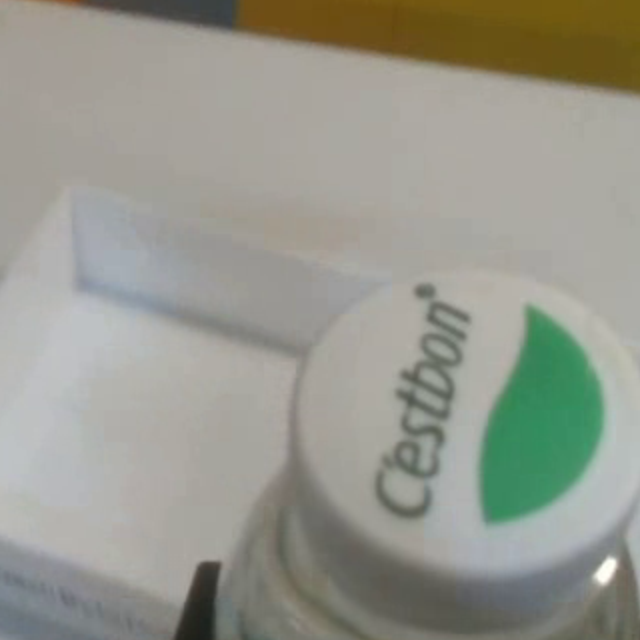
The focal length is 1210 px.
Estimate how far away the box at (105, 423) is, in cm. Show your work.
Actual span ≈ 21.4 cm
Edge pixels: (4, 600), (217, 231)
Apparent span = √((217 - 4)² + (600 - 231)²) = 426 px
Distance = focal length · actual span / apparent span = 1210 · 21.4 / 426 = 60.8 cm
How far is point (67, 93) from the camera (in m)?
0.78
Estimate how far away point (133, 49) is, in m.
0.81
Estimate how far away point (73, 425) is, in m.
0.64
